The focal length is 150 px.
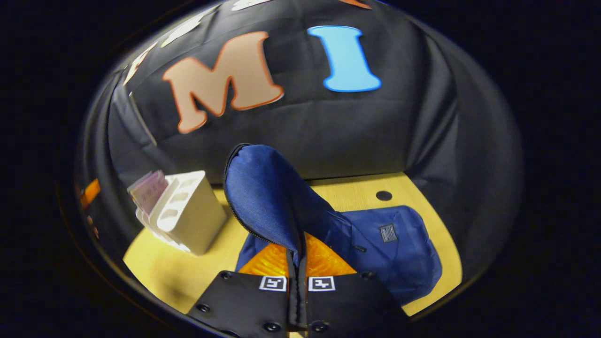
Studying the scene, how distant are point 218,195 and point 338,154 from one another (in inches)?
20.55

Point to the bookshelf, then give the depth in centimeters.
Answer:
[188, 211], 29.7 centimeters

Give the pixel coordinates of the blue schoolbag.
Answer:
[389,249]

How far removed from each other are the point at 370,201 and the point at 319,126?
295 millimetres

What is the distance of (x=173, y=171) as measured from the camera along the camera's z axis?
0.514 m

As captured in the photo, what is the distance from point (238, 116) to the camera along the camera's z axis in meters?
0.394

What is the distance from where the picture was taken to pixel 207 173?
0.537m

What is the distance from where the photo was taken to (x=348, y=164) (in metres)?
0.499

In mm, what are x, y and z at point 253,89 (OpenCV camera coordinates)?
(-133, -266, 347)

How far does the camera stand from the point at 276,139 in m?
0.450

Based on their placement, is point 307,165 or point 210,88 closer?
point 210,88

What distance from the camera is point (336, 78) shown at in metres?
0.334

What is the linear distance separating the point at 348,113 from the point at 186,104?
0.518m

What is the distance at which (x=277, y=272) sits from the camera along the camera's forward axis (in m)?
0.075

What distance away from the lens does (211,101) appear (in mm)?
346

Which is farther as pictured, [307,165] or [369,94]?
[307,165]

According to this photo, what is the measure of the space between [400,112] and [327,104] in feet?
0.798

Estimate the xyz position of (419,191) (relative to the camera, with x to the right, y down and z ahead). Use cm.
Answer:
(39.9, 6.9, 38.4)

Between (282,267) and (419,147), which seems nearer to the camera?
(282,267)
